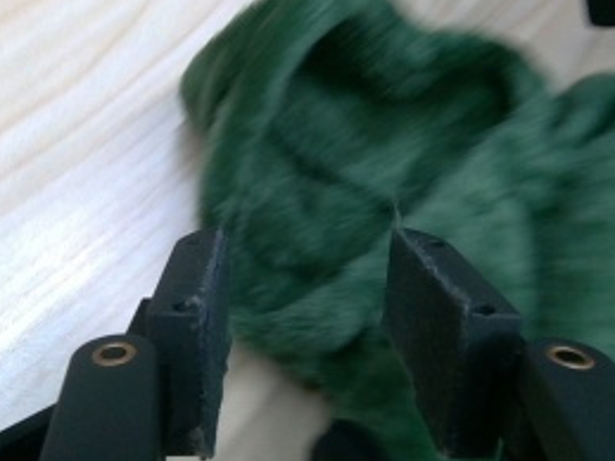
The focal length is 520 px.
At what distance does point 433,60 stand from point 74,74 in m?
0.12

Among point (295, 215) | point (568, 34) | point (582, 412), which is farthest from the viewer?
point (568, 34)

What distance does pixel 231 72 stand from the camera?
0.12m

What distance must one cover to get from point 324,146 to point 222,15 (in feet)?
0.32

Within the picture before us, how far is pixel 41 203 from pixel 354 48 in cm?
10.4

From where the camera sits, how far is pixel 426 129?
14.3 centimetres

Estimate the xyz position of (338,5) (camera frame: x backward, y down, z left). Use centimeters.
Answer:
(-11.0, -4.8, -0.6)

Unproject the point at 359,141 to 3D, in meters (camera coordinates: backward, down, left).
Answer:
(-0.138, -0.023, -0.013)

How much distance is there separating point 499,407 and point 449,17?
0.20 meters

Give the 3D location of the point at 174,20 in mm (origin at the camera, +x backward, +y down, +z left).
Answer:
(-193, -81, 51)

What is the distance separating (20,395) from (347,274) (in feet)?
0.31

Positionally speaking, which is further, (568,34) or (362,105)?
(568,34)

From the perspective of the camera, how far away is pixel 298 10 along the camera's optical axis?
0.347 feet

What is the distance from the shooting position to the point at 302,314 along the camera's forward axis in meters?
0.12

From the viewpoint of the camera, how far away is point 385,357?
4.38 inches

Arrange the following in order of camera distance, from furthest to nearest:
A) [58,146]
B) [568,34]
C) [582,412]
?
[568,34] → [58,146] → [582,412]

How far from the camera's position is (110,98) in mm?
174

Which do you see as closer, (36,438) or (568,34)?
(36,438)

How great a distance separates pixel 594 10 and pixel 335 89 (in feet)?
0.24

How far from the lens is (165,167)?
16.8 centimetres

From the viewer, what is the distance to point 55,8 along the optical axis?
0.600 ft

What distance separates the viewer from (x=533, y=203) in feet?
0.39

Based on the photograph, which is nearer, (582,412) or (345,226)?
(582,412)
